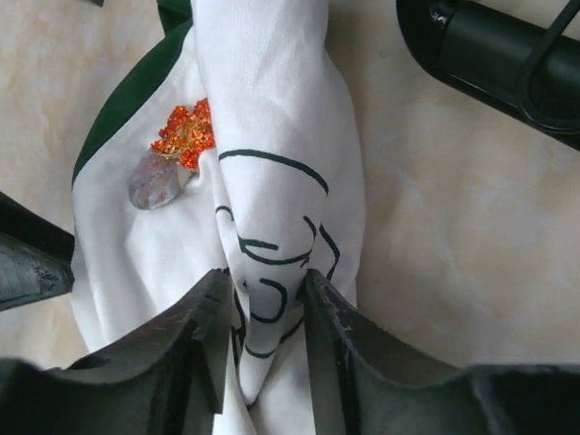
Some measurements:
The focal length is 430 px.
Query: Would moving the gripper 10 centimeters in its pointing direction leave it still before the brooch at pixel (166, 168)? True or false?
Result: False
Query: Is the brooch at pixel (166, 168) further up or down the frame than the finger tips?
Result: Up
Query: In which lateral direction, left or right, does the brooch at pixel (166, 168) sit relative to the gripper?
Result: Left
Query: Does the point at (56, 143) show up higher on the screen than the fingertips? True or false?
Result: True
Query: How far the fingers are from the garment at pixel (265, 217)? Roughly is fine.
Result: Roughly 3 centimeters
